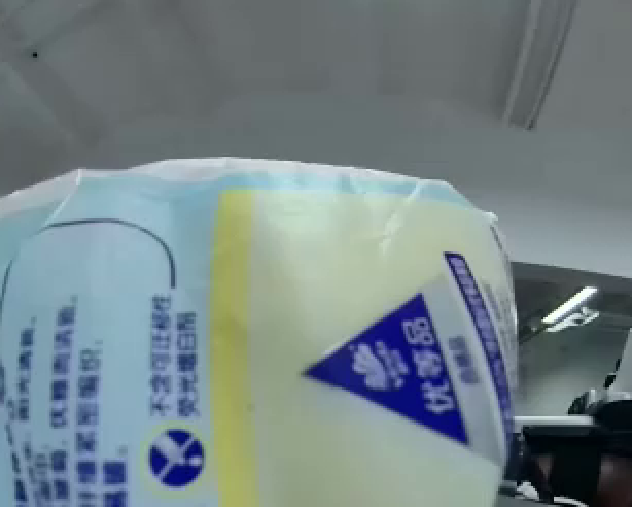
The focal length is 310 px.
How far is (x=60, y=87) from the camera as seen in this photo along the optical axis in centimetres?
241.6

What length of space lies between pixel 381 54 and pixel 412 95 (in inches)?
17.71

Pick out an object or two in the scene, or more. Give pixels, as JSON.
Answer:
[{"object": "packet", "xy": [254, 477]}]

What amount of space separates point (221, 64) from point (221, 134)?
642 mm

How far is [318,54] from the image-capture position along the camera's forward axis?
2490 millimetres

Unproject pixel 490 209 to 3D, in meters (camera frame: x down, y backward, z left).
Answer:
(-0.316, -2.008, -1.137)

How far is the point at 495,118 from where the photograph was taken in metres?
2.464

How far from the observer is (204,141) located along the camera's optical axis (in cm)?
267.2

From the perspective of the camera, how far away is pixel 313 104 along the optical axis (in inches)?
106.28

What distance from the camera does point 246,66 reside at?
2602mm

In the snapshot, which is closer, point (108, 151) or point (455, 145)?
point (455, 145)

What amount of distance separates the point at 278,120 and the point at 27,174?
3.126 m

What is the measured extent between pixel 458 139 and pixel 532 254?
103.1 centimetres

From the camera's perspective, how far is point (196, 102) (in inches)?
113.14

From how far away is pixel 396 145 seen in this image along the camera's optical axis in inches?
93.30

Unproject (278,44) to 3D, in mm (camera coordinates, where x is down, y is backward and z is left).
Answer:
(-1738, -2434, 237)
